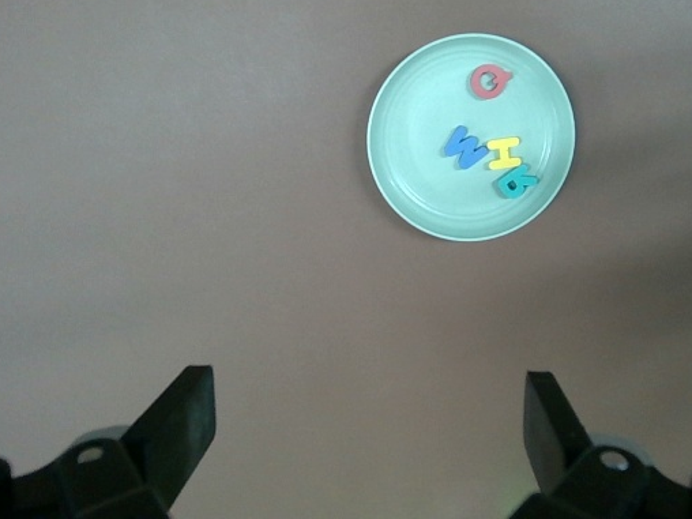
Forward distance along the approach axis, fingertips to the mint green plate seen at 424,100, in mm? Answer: Approx. 365 mm.
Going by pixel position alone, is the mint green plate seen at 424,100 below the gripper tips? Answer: No.
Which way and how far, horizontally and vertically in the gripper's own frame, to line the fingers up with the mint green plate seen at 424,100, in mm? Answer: You'd move 30 mm right and 126 mm up.
